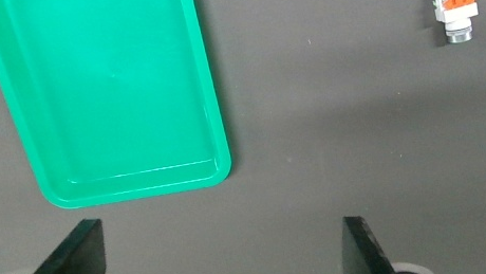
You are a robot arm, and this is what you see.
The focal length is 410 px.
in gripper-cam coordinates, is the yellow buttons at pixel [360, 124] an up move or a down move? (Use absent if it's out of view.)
absent
What is the depth gap between the gripper fingertips and the green tray at pixel [94, 59], along the approach direction only? Report lengths in centimeters. No need to be exact. (Use absent if it's out of view.)
36 cm
